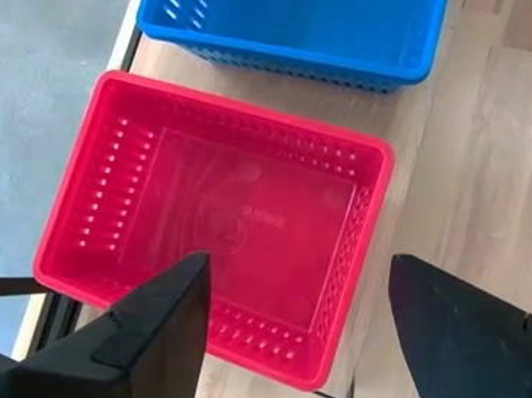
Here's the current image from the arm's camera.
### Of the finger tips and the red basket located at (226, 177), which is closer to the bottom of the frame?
The finger tips.

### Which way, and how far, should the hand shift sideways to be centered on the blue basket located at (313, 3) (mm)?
Right 21 mm.

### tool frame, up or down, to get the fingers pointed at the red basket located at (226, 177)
Down.

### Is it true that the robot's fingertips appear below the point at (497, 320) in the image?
No.

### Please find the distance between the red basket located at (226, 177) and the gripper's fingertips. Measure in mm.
205 mm.

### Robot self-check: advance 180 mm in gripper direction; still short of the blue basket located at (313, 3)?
Yes.

